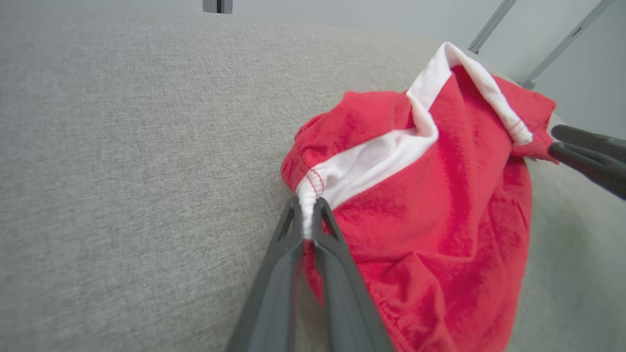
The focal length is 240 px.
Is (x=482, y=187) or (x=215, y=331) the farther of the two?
(x=482, y=187)

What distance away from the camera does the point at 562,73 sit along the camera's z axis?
837 millimetres

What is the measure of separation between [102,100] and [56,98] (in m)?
0.02

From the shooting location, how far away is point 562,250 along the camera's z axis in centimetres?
20.4

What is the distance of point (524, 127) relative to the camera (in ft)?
0.60

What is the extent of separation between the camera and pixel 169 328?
91mm

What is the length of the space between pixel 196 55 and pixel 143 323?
0.19 metres

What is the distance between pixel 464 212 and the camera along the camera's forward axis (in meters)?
0.14

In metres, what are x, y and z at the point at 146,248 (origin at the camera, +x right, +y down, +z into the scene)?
(-0.072, 0.027, 0.102)

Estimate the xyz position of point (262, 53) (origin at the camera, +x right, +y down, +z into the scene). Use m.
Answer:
(-0.048, -0.127, 0.225)

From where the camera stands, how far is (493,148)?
0.577ft

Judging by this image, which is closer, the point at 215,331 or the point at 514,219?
the point at 215,331

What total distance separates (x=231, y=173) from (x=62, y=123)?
9.4 cm

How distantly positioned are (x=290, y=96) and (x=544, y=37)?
1541 mm

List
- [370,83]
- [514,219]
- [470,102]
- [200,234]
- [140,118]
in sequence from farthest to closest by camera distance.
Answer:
[370,83], [470,102], [514,219], [140,118], [200,234]

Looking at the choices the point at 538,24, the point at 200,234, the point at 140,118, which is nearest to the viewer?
the point at 200,234

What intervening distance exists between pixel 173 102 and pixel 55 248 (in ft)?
0.34

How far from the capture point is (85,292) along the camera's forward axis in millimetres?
88

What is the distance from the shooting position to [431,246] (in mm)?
131

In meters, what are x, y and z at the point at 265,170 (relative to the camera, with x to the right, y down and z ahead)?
(-0.028, -0.010, 0.143)

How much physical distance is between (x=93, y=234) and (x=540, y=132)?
31.3 cm

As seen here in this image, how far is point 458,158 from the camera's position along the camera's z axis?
0.507ft

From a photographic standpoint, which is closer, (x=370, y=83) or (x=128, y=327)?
(x=128, y=327)
